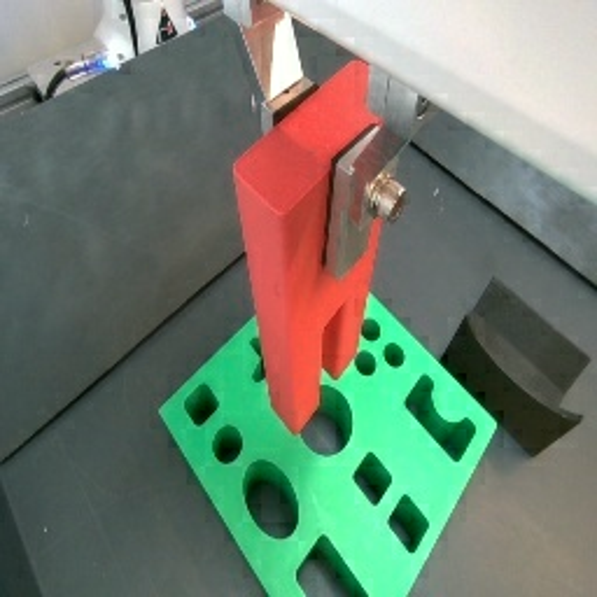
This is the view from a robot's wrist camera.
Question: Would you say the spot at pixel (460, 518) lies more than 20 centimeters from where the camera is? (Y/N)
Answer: Y

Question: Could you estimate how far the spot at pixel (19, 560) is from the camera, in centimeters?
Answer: 32.0 centimeters

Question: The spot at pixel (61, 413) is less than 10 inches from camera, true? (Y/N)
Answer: N

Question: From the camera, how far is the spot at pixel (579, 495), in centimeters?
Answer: 37.2 centimeters

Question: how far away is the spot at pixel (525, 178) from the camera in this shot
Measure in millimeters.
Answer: 533 millimeters

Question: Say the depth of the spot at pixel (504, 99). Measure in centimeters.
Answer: 6.6 centimeters

